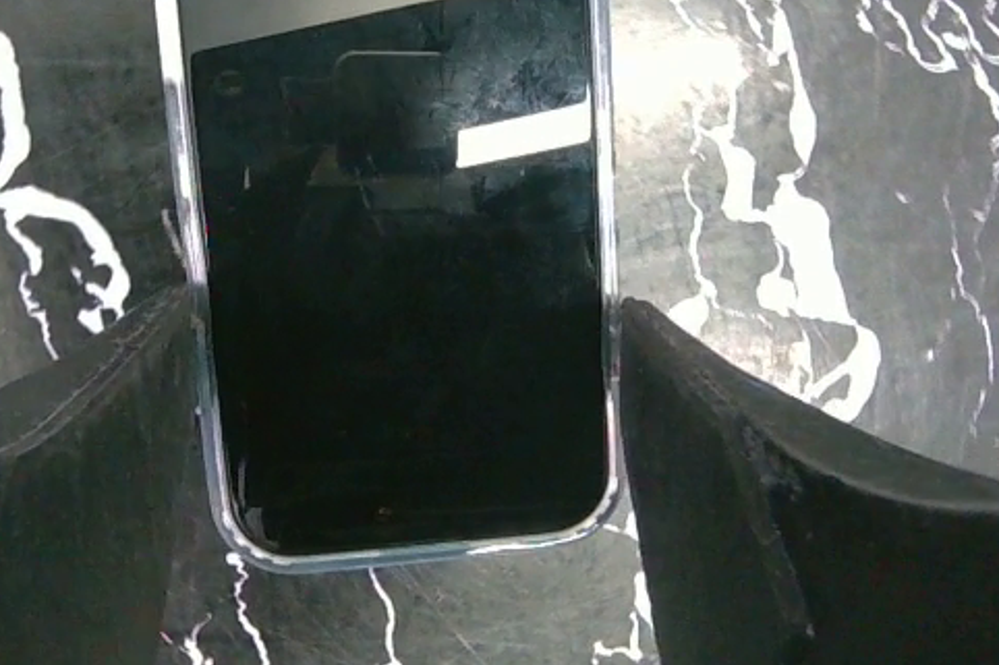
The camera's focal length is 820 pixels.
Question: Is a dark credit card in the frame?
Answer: Nope.

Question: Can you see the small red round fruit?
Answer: Nope.

Question: Give the pixel coordinates of a phone.
Answer: x=384, y=127

